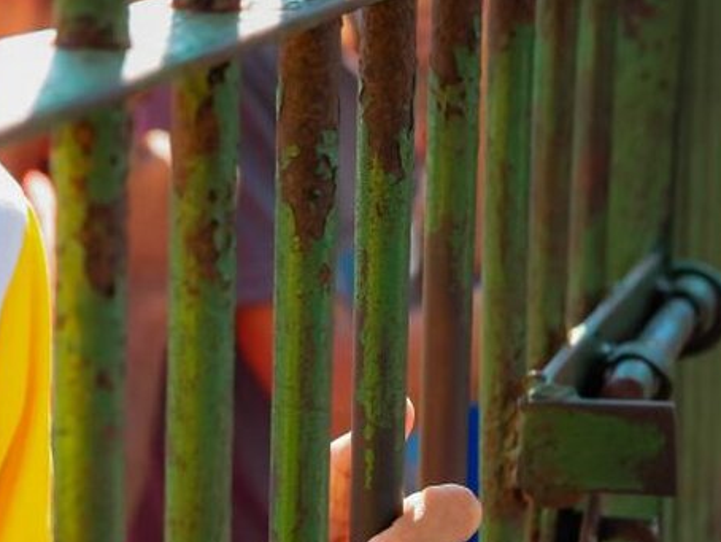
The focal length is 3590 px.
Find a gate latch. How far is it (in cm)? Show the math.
Location: (620, 388)
Endpoints: (545, 506), (697, 264)
Size in pixels = √((697 - 545)² + (506 - 264)²) = 286 px
Physical size ≈ 7.3 cm
Distance from the camera = focal length · physical size / size in pixels = 3590 · 7.3 / 286 = 91.6 cm
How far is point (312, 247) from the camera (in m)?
0.748
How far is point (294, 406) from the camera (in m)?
0.749
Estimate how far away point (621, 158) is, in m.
1.078
